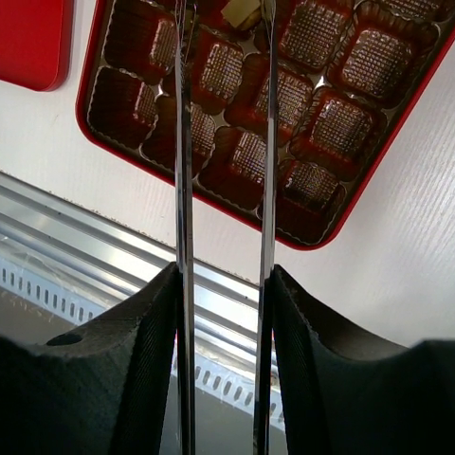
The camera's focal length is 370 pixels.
Along the viewing direction, how far away is the brown gridded insert at (373, 47) in meters? Number only.
0.217
Distance the end effector must still advance to draw even with the red lid in meters? Number only.
0.225
How should I move, left or right, to get my gripper in line with the red lid?
left
Which way is the brown gridded insert at (373, 47) from the gripper, left or right?
right
